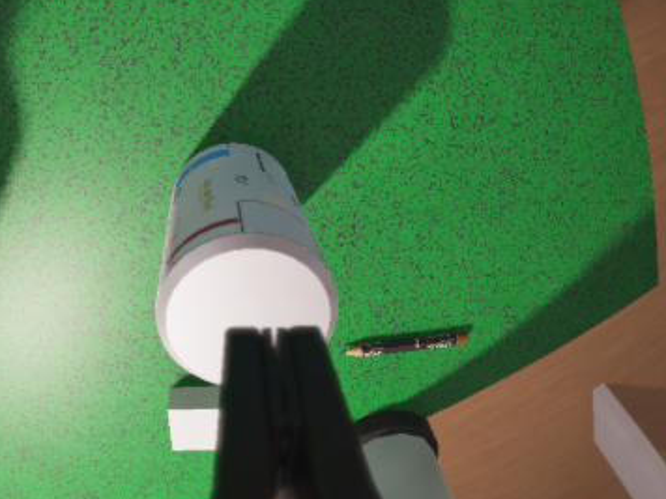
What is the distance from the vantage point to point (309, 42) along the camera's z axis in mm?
262

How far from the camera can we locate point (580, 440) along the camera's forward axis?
1819 millimetres

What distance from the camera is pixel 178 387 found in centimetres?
34.1

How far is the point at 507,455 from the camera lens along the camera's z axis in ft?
5.71

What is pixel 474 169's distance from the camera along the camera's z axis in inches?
12.43

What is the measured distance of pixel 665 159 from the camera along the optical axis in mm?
1339

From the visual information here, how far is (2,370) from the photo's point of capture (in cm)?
30.7

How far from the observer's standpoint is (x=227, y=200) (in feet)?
0.65

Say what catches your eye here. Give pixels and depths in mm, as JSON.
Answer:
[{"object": "can", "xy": [236, 258], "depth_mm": 172}, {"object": "pencil", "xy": [408, 344], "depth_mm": 354}]
